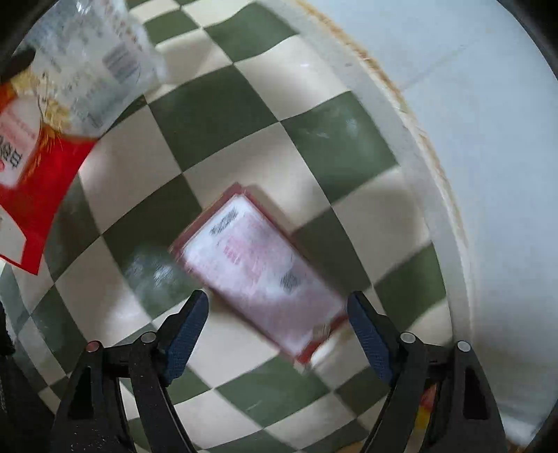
[request] dist pixel 241,279 to pixel 244,271 in cm? Digits only.
[reply] 0.5
[request] Estimate the camera's range to pixel 244,271. [cm] Digits only.
[reply] 12.7
[request] Depth of pixel 285,307 from the viewer in cm? Digits only.
[reply] 13.2
[request] How far off is pixel 241,279 from whoever took this picture in cm? Digits only.
[reply] 12.6
[request] Quick sanity check: pixel 284,217 more than 6 centimetres out from the camera? Answer yes or no.
[reply] yes
